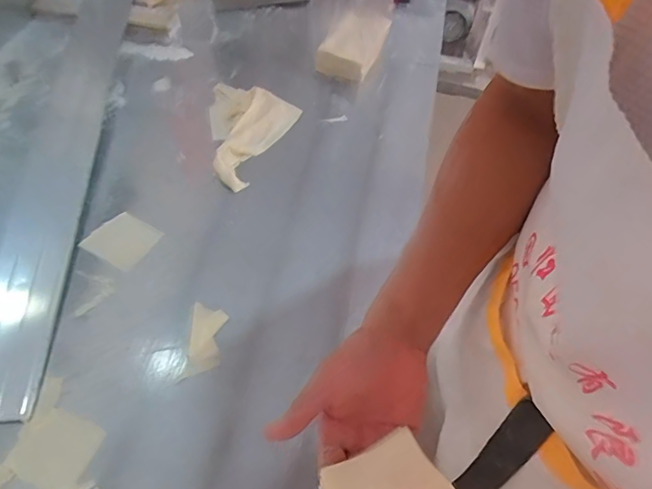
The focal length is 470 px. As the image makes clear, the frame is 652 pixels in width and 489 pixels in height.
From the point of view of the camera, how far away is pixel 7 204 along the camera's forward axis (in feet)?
2.509

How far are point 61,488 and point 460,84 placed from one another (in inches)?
90.09

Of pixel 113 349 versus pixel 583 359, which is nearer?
pixel 583 359

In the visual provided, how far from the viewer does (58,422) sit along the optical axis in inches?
20.69

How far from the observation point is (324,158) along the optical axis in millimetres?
813

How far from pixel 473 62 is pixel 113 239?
2.137m

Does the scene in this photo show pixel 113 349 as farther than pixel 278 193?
No

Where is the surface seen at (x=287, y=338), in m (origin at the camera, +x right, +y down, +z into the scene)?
(-0.049, 0.121, 0.605)

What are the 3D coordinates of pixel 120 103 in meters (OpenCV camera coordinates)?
(-0.365, -0.250, 0.840)

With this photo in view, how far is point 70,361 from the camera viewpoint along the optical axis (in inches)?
22.14

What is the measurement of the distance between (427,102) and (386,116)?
10.4cm

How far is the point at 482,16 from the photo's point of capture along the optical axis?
2.248 metres

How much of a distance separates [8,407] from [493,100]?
0.608 meters

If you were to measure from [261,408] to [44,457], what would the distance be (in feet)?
0.762

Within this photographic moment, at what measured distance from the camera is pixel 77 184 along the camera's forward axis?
0.872 metres

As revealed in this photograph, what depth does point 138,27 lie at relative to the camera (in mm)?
935

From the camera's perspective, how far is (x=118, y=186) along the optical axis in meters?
0.713

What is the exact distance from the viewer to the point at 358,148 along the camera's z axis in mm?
825

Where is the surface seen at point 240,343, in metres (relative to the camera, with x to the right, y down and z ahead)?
(-0.108, 0.125, 0.599)

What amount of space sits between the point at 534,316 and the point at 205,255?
1.520ft

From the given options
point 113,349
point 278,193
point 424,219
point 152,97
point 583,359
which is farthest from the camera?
point 152,97

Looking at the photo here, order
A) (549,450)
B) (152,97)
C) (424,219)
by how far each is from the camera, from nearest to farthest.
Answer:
(549,450) < (424,219) < (152,97)
